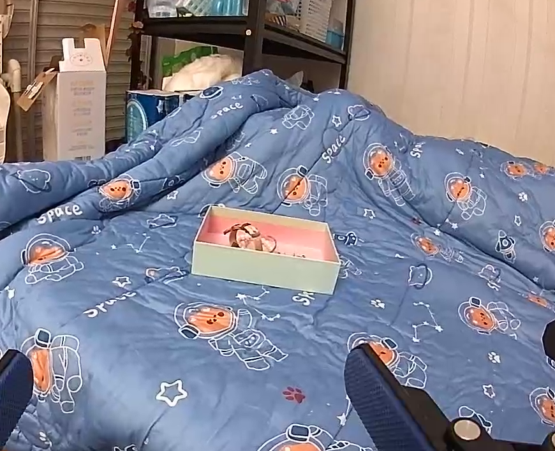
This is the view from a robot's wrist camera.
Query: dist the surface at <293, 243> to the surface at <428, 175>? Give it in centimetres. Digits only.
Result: 35.9
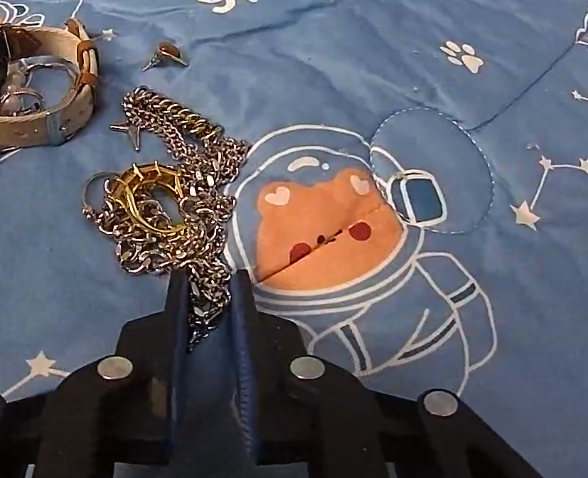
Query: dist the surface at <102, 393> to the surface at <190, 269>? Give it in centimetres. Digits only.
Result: 5.8
